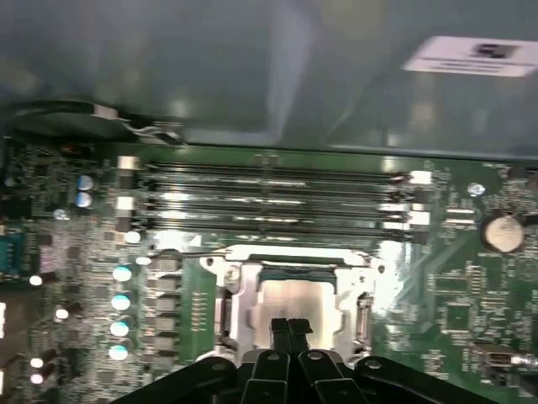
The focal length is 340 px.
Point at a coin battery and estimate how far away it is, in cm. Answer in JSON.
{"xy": [502, 233], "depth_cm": 18.1}
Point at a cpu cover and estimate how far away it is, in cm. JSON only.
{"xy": [290, 257], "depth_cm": 18.1}
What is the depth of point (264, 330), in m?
0.17
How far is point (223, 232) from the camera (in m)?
0.18
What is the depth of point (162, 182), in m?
0.18
